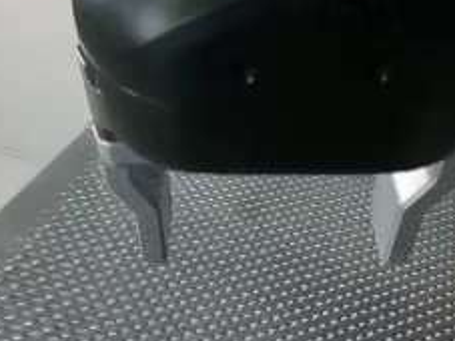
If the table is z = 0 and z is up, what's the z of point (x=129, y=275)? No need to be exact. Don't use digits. zero centimetres
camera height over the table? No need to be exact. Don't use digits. forty-eight centimetres
